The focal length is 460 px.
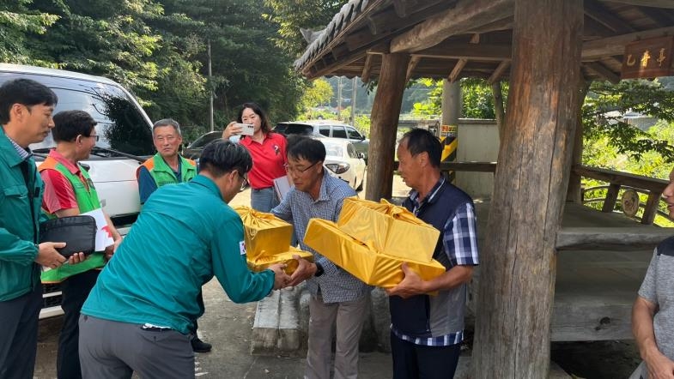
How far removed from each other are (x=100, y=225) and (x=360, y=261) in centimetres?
164

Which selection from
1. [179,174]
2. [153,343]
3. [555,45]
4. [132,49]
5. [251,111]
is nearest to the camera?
[153,343]

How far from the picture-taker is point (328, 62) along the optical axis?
18.2ft

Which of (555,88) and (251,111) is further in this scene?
(251,111)

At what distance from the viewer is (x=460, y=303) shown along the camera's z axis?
2.26 meters

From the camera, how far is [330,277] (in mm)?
2686

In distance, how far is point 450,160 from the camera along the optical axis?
8.81m

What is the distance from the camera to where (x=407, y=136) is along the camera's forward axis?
2268 millimetres

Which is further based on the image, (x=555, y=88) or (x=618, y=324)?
(x=618, y=324)

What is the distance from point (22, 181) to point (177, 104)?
61.6 feet

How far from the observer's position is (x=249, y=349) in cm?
383

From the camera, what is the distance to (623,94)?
7586 millimetres

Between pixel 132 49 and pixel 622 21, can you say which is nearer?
pixel 622 21

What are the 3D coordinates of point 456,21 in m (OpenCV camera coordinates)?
(0.79, -1.11, 3.04)

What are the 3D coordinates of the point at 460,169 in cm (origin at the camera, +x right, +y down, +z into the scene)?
(188, -31, 698)

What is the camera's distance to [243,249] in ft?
6.25

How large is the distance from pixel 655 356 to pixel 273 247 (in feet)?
5.98

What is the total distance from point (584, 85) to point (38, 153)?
21.7ft

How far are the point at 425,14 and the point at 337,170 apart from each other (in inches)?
278

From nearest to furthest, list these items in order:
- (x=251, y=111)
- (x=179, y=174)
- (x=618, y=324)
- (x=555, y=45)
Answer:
(x=555, y=45) → (x=618, y=324) → (x=179, y=174) → (x=251, y=111)

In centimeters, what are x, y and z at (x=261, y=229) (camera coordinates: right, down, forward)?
(-40, 21, 241)

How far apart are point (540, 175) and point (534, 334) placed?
0.91 m

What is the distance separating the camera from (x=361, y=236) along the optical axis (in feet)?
6.96
